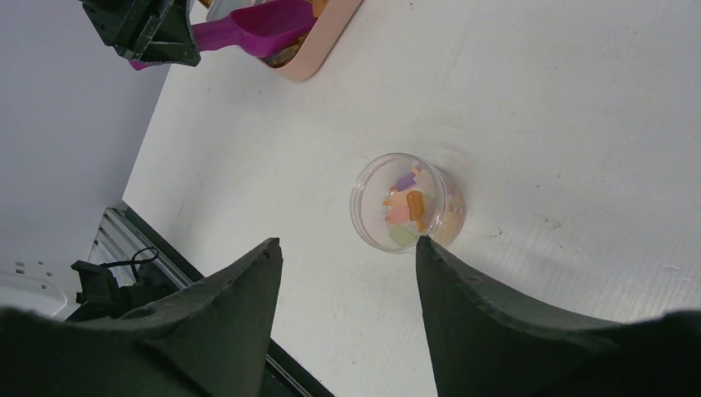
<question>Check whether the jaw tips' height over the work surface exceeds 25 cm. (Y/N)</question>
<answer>N</answer>
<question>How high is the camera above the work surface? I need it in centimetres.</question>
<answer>The lens's height over the work surface is 31.5 cm.</answer>
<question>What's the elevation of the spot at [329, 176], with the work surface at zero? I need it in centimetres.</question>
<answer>Relative to the work surface, the height of the spot at [329, 176] is 0.0 cm.</answer>
